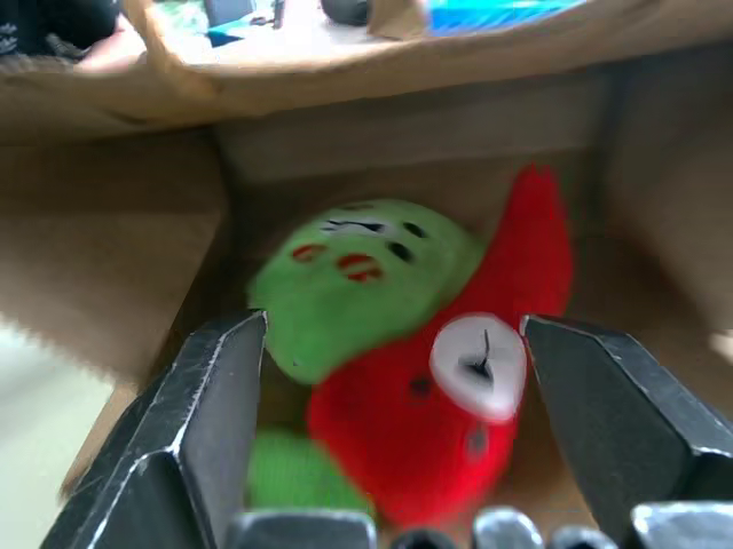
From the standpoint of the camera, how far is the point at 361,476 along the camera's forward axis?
0.401 ft

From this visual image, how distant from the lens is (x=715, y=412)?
0.062m

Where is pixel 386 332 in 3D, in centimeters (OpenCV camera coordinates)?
(0.9, 2.0, 15.2)

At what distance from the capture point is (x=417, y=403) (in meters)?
0.128

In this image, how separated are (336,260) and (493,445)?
83mm

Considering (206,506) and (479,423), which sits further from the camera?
(479,423)

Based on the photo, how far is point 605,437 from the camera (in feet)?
0.239

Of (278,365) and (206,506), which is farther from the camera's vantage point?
(278,365)

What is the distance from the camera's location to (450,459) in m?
0.120

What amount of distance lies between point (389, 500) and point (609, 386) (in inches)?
2.64

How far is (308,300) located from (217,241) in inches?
2.94

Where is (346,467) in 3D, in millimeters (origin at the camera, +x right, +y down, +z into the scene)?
(-4, 54, 126)

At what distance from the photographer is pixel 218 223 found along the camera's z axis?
0.215 m

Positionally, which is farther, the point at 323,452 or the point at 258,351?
the point at 323,452

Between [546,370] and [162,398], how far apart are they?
7.4 centimetres

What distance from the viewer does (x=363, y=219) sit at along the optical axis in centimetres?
18.8

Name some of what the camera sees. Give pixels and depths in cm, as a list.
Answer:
- red chili (457, 423): 12.2 cm
- round green blob (343, 286): 16.1 cm

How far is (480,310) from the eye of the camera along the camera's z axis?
0.147m
